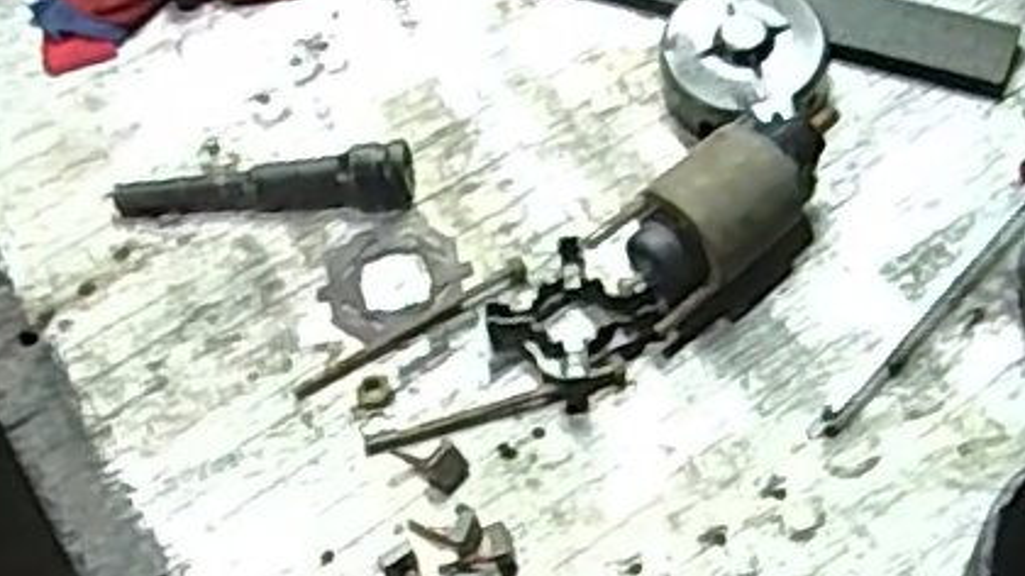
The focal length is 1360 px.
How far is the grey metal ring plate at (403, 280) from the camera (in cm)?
56.0
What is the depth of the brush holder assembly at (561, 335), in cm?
53.4
